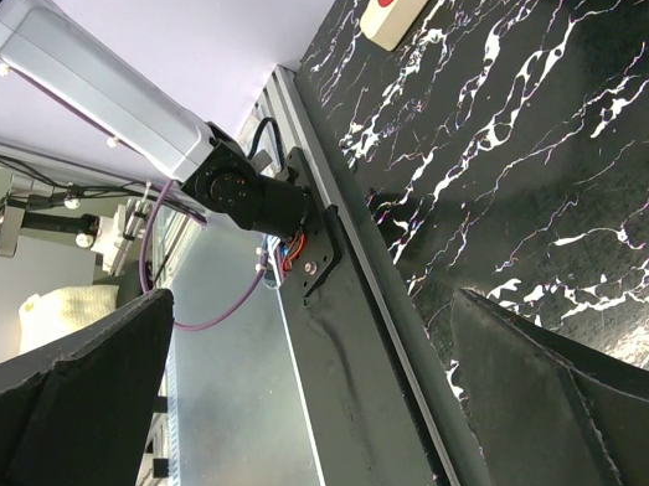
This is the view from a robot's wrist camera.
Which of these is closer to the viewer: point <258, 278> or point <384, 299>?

point <384, 299>

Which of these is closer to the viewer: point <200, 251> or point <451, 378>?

point <451, 378>

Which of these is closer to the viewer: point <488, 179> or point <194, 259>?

point <488, 179>

